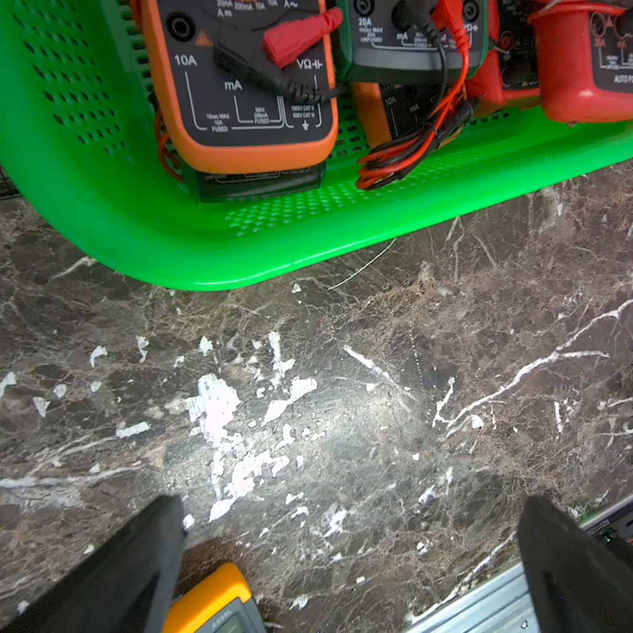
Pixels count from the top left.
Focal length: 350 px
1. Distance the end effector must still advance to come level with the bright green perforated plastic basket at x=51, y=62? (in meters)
approx. 0.103 m
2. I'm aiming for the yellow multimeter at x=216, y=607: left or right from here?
left
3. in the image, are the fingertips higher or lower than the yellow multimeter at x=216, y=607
higher
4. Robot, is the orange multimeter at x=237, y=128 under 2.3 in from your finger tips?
no
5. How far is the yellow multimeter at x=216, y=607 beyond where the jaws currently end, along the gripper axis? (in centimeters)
approx. 6.6 cm
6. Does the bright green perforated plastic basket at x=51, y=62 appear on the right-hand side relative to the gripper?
no
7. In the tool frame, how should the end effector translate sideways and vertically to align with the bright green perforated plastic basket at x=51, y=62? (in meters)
0.117 m to the left, 0.109 m up
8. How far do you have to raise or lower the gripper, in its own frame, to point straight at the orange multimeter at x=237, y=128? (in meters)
0.087 m up
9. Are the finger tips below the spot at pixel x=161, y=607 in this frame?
no
